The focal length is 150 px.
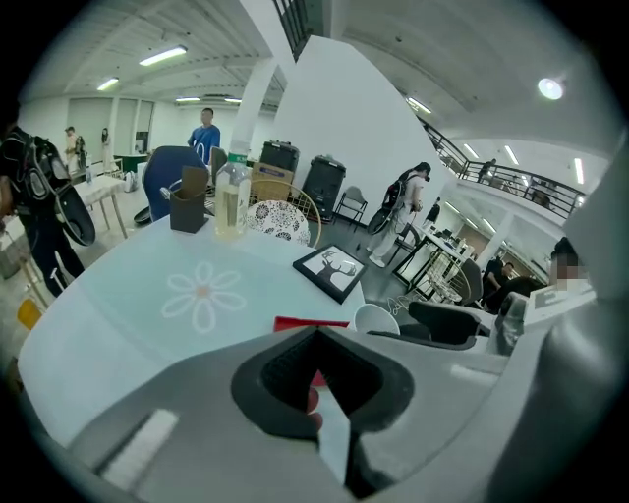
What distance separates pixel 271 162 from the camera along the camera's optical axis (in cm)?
198.9

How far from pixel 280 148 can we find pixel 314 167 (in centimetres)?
57.2

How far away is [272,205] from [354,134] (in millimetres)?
2525

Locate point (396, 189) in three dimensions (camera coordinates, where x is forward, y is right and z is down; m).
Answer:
(1.673, 1.028, -0.833)

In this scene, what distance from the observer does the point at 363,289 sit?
1509mm

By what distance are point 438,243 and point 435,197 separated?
7.165 feet

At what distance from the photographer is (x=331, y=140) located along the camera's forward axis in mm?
2287

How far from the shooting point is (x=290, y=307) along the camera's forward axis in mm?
267

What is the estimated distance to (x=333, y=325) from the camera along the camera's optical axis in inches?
9.58

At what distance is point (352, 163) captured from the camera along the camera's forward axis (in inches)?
97.58

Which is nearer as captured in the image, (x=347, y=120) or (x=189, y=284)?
(x=189, y=284)

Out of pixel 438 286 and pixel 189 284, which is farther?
pixel 438 286

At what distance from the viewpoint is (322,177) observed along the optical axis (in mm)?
2138

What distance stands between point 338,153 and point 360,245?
1719 millimetres

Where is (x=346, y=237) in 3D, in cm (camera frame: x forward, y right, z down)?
(248.4, 51.8, -28.9)

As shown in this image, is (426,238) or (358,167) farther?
(358,167)

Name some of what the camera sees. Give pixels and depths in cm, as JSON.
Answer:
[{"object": "cup", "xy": [374, 318], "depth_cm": 20.3}]

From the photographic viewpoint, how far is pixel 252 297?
25.5 cm
